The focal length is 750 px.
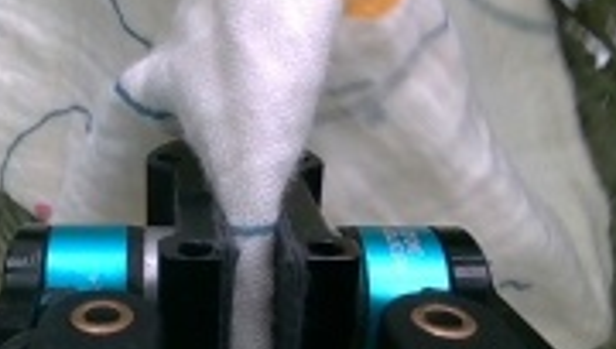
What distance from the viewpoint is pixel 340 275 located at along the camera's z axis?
0.08 metres

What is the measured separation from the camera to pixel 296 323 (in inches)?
3.27

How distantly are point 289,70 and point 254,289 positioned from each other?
28 millimetres

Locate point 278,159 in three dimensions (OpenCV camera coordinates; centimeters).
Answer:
(-0.4, -0.2, 9.5)

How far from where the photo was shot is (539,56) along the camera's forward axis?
182mm

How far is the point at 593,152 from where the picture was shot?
0.608ft

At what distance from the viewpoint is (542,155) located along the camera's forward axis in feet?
0.58

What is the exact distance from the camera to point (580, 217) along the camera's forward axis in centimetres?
17.5

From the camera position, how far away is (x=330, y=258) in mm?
81

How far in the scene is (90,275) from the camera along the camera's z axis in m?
0.08

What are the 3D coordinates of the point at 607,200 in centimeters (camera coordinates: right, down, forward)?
(6.5, 0.6, 18.3)

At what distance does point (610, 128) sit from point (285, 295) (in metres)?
0.12

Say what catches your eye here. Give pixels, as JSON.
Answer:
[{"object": "white cloth", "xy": [251, 76]}]
